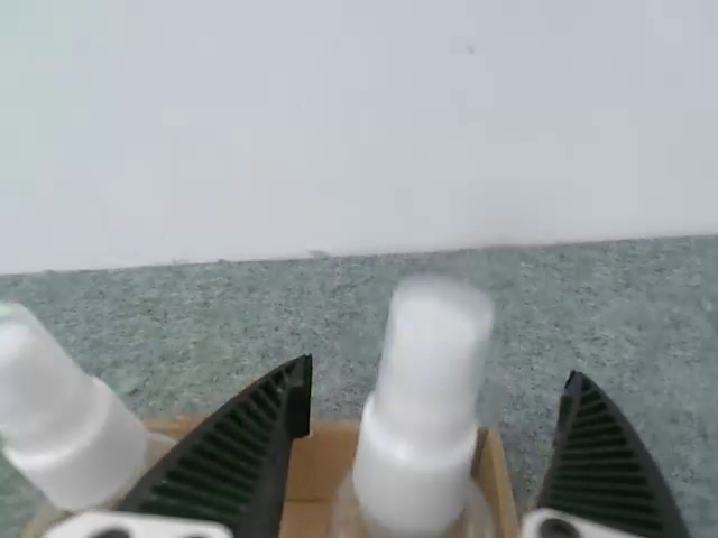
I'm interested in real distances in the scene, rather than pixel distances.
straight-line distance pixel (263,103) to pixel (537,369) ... 8.1 in
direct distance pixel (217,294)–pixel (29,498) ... 5.5 in
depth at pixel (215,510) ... 3.2 in
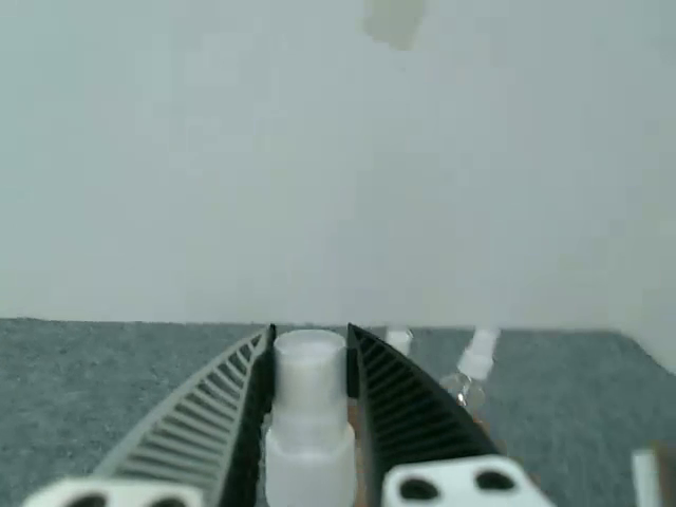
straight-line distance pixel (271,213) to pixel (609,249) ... 17.1 in
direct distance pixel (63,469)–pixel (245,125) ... 12.2 in
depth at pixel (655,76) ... 20.0 in
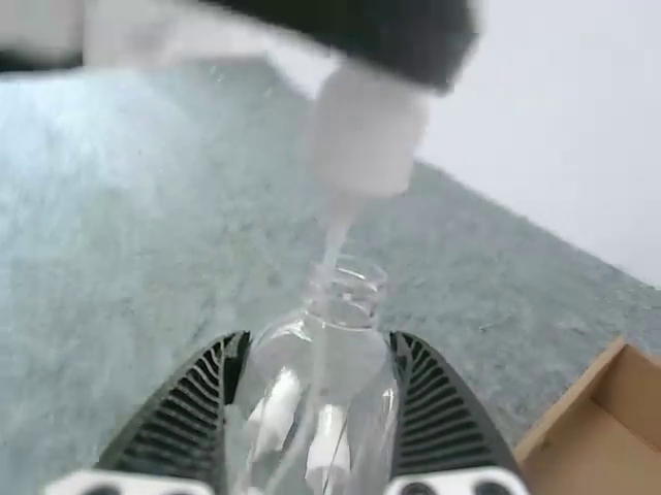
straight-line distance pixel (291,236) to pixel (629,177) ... 11.4 in
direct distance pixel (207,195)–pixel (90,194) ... 3.5 in
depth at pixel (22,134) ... 16.2 in
